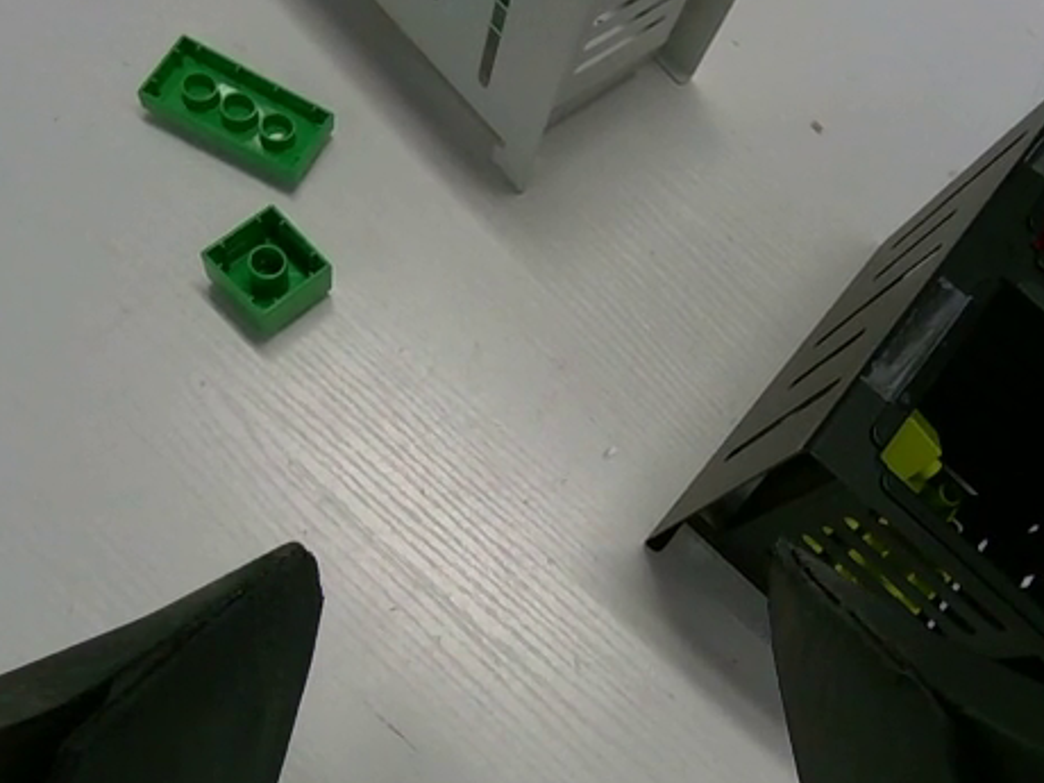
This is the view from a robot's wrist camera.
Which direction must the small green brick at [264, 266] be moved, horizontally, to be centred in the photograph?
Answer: Right.
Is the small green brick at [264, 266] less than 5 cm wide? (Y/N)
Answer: Y.
